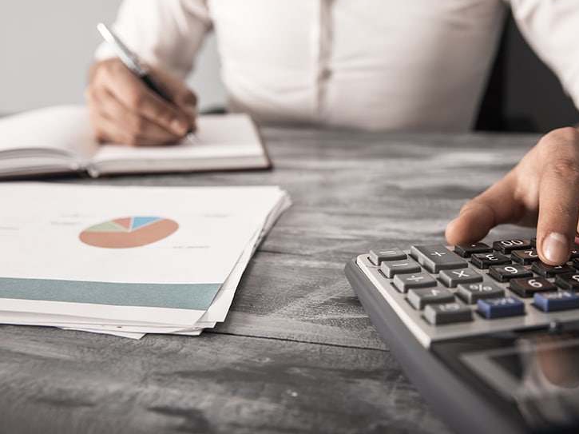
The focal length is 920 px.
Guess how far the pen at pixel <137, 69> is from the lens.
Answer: About 719 mm from the camera.
